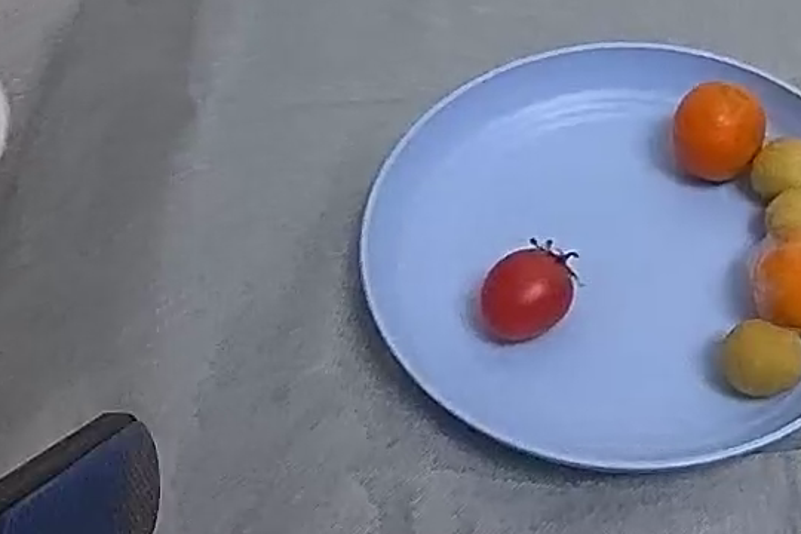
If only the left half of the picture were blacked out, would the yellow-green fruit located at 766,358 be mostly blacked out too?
no
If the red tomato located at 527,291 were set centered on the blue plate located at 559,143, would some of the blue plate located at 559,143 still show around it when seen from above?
yes
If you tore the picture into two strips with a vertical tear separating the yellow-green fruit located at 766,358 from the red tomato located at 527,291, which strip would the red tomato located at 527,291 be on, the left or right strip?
left
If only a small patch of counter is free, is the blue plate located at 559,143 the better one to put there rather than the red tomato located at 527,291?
no
